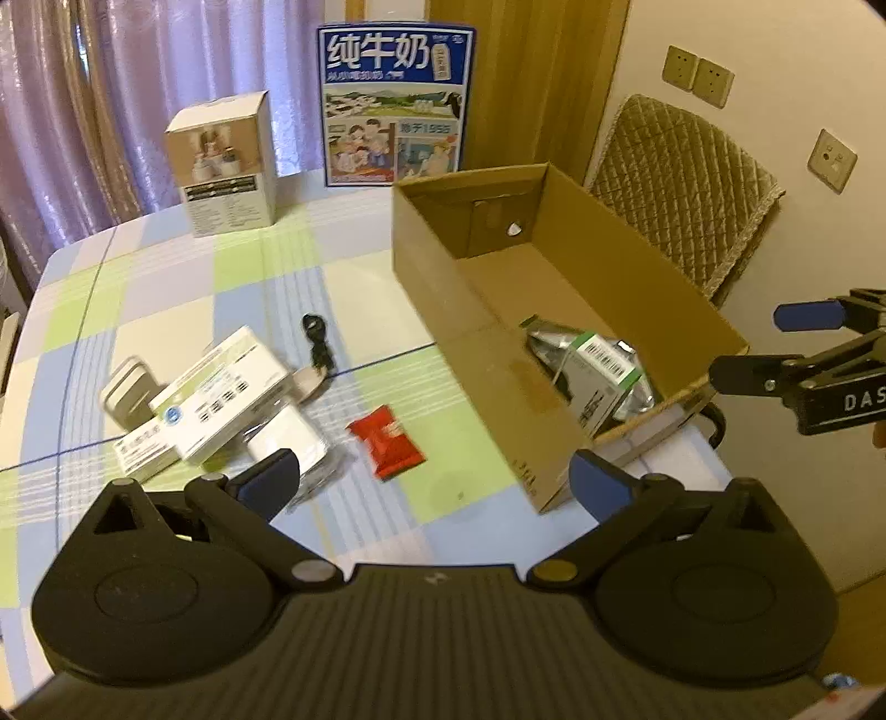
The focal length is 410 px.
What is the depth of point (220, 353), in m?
0.367
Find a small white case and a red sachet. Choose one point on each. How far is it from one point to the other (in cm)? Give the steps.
Small white case: pixel (130, 391), depth ≈ 31.5 cm
Red sachet: pixel (388, 440), depth ≈ 35.5 cm
Gap in the image plane ≈ 25.5 cm
Depth gap = 35.5 − 31.5 = 4.0 cm
Distance = √(gap in the image plane² + depth gap²) = √(25.5² + 4.0²) = 25.8 cm
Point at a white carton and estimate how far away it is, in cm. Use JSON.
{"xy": [226, 166], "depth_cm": 46.5}
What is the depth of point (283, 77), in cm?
109.1
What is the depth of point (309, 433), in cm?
32.8
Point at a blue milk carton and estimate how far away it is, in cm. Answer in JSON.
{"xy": [395, 104], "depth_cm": 53.7}
